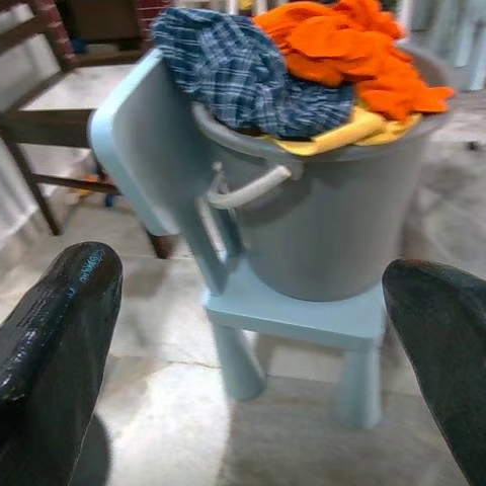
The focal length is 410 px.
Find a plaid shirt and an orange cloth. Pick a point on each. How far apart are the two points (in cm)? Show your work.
Plaid shirt: pixel (221, 58), depth ≈ 46.8 cm
Orange cloth: pixel (340, 43), depth ≈ 44.2 cm
Gap in the image plane ≈ 13.0 cm
Depth gap = 46.8 - 44.2 = 2.6 cm
Total distance = sqrt(gap in the image plane^2 + depth gap^2) = sqrt(13.0^2 + 2.6^2) = 13.3 cm
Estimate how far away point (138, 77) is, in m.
0.477
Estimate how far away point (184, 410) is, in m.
0.879
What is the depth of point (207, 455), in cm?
81.6
